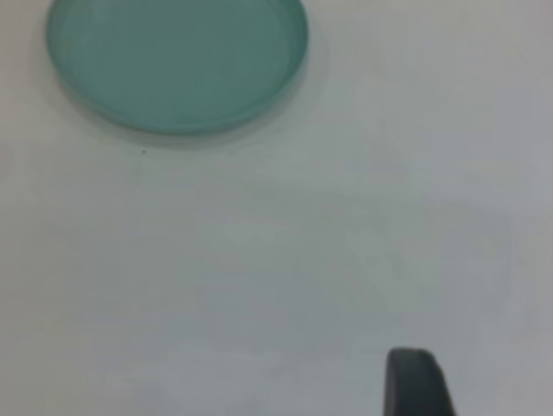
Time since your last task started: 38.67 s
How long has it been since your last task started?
38.67 seconds

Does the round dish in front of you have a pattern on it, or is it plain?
It is plain, with no pattern on it.

Depth-wise, the green plate seen at 175,36 or the spot at 82,230: which comes first?
the spot at 82,230

Of the spot at 161,151 and the spot at 26,380, which lies nearer to the camera?
the spot at 26,380

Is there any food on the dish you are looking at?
No, the dish is empty.

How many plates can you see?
I can see one plate.

What's the camera depth reading for the spot at 466,219, in mm?
roughly 517 mm

does the camera sit more than 820 mm from the spot at 114,354
no

